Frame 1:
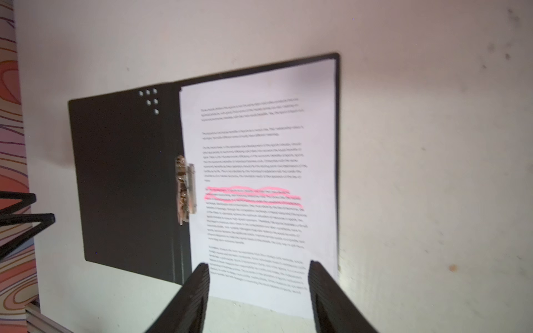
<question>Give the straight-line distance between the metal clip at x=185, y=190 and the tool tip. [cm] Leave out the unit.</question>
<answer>23.0</answer>
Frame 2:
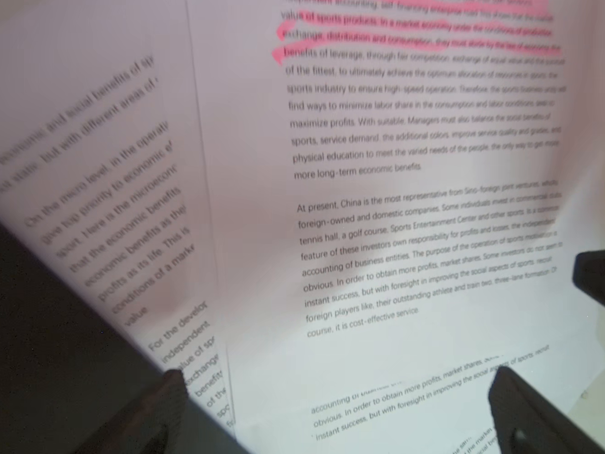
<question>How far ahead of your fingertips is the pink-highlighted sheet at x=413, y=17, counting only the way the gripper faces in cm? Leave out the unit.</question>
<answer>9.4</answer>
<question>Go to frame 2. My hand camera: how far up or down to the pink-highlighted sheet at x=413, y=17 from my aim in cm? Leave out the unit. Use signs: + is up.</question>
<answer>+10.0</answer>
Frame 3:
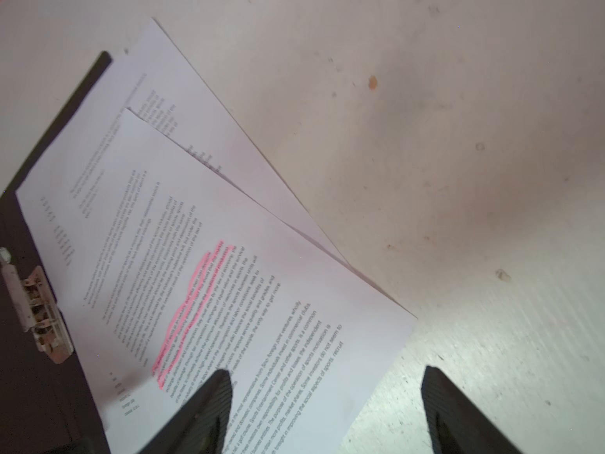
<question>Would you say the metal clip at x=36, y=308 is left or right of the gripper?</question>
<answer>left</answer>
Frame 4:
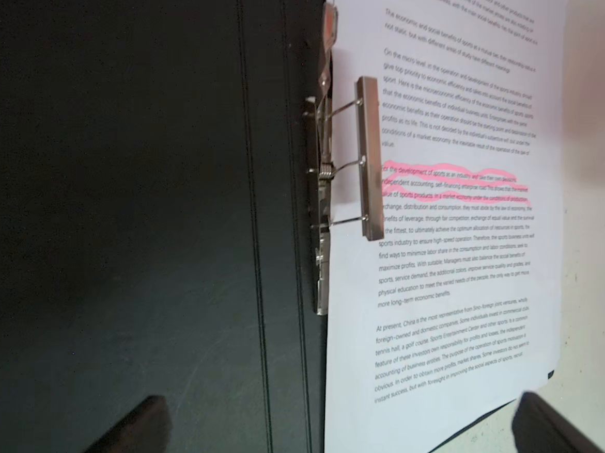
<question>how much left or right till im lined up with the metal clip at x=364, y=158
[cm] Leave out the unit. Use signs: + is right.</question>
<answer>+1.7</answer>
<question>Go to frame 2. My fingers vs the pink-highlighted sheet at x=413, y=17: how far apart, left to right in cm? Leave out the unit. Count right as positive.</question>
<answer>+3.8</answer>
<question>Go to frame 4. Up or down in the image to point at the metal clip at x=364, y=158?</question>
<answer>up</answer>
